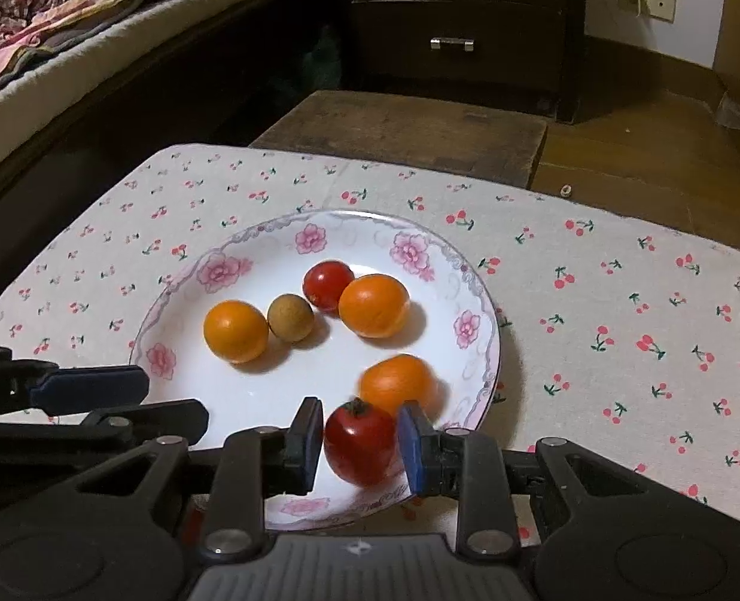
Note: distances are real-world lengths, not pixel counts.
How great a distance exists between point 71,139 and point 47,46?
0.13 metres

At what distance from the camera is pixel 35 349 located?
26.5 centimetres

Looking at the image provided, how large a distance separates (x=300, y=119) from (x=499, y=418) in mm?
391

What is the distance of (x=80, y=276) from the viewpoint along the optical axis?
31.2 cm

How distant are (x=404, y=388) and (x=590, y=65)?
4.360 ft

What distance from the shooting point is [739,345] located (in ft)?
0.66

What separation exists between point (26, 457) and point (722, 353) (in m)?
0.32

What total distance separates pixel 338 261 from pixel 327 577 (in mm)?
205

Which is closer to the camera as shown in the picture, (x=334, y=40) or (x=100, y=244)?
(x=100, y=244)

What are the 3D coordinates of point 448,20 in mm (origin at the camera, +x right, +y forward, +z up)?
(171, 806, 599)

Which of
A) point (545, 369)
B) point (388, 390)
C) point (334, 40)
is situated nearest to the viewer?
point (388, 390)

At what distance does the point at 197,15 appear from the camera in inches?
20.70

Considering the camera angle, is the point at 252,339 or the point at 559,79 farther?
the point at 559,79

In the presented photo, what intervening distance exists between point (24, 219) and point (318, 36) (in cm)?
75.3

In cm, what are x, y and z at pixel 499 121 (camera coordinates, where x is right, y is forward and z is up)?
(13.3, 41.6, 18.2)

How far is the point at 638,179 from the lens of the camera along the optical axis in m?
0.76

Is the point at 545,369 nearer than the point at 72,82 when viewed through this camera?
Yes

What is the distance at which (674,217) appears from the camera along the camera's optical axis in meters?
0.68

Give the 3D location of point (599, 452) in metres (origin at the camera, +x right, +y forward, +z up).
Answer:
(0.111, 0.185, -0.073)

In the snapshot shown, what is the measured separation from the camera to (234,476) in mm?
75

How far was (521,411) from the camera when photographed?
207 millimetres

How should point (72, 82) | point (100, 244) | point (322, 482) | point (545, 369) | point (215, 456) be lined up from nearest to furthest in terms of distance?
point (215, 456) → point (322, 482) → point (545, 369) → point (100, 244) → point (72, 82)

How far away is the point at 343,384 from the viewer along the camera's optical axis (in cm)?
22.3
